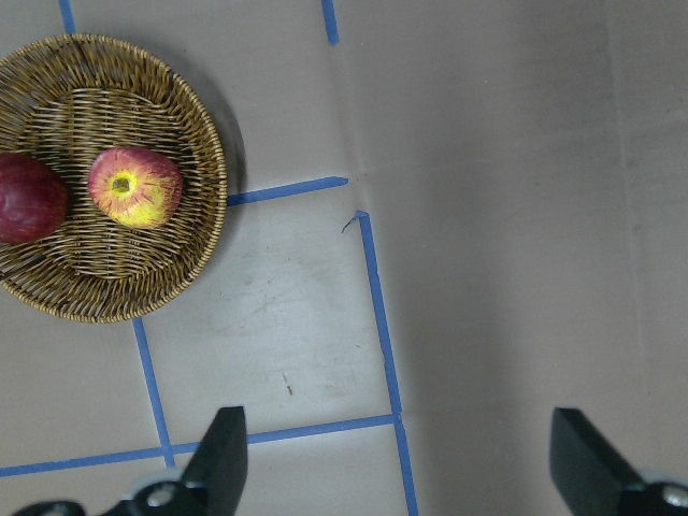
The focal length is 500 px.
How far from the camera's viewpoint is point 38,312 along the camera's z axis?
0.49 m

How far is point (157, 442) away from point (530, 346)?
14.80 inches

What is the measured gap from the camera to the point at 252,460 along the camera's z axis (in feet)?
1.63

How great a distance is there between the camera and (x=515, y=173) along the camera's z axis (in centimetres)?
44.9

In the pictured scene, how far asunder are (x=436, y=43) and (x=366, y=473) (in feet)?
1.34

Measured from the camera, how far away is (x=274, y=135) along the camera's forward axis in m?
0.45

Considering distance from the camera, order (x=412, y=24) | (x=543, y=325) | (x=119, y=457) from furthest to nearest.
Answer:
(x=119, y=457), (x=543, y=325), (x=412, y=24)

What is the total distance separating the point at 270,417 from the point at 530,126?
364 millimetres

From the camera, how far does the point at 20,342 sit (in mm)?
492

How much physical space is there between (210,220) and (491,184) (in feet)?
0.83

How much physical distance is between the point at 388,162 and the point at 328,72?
9.5 centimetres

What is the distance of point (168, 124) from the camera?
0.45m

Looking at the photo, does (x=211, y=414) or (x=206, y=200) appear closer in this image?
(x=206, y=200)

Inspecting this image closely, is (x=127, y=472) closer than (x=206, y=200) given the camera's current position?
No

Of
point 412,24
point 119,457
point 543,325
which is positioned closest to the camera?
point 412,24

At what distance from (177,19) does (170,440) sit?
396 mm

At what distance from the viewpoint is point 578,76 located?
434 millimetres

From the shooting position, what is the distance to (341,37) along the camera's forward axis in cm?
43.8

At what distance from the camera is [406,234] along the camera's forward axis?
0.46 meters

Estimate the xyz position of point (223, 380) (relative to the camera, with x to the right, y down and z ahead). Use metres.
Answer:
(-0.126, 0.119, 0.487)

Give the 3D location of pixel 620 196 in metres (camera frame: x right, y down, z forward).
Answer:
(0.239, -0.055, 0.448)

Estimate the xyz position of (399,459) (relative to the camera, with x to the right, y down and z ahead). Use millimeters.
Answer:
(45, 197, 490)

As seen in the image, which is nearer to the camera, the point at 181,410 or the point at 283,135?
the point at 283,135
